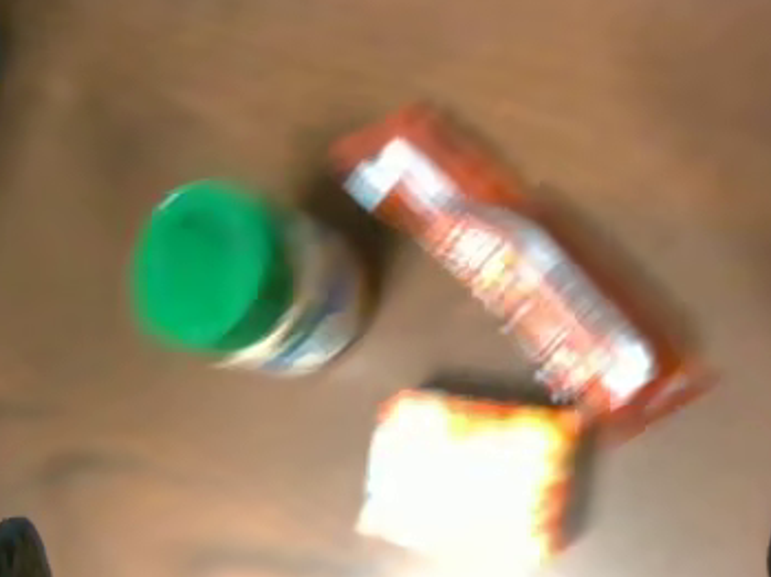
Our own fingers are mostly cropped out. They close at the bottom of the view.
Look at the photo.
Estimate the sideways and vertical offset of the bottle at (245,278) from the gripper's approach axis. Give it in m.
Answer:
left 0.055 metres, down 0.029 metres
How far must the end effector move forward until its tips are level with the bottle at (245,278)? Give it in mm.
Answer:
roughly 170 millimetres
